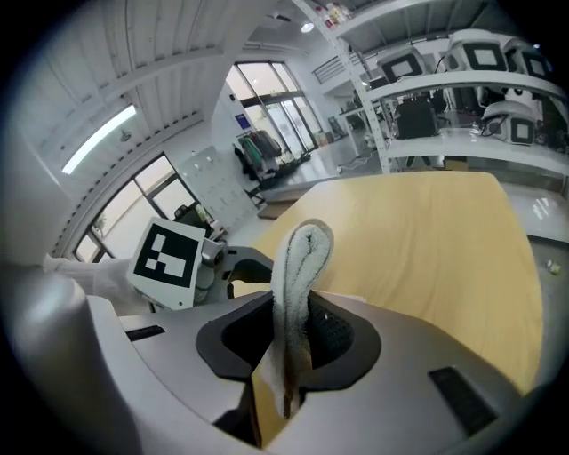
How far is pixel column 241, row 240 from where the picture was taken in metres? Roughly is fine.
The camera is 2.3m from pixel column 241, row 240.
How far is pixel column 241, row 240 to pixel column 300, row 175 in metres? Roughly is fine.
Estimated: 1.8m.
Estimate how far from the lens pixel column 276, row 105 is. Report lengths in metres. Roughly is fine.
It's roughly 3.7m from the lens.
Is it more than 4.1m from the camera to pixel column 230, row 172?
no
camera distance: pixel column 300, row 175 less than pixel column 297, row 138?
yes
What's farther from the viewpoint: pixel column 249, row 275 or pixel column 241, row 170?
Pixel column 241, row 170 is more distant.
